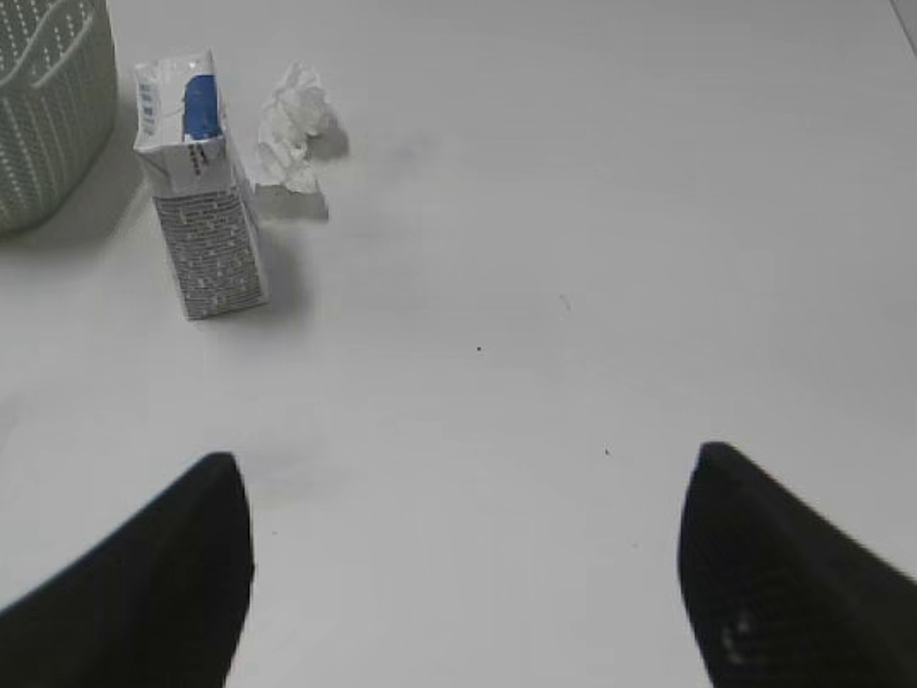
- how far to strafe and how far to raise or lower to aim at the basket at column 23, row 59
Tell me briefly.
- 19.2 centimeters left and 3.3 centimeters up, then it's aligned.
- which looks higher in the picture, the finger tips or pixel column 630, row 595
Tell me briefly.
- The finger tips are higher in the picture.
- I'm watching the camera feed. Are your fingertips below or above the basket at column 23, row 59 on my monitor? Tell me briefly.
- In the camera image, the fingertips are below the basket at column 23, row 59.
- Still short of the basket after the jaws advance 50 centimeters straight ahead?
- No
